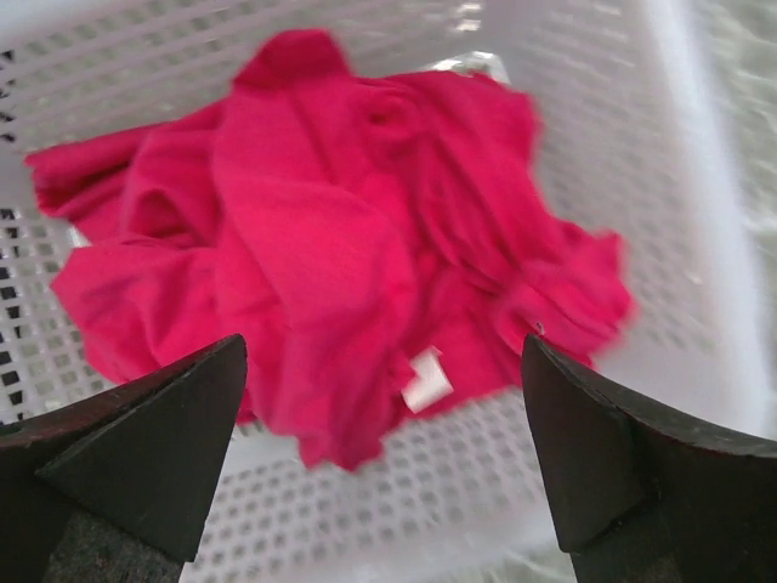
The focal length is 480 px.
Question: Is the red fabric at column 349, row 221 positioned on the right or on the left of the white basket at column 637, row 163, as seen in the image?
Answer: left

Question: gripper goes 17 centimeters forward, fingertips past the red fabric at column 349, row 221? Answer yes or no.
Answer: yes

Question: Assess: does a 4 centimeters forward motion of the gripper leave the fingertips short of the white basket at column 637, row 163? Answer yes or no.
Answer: yes

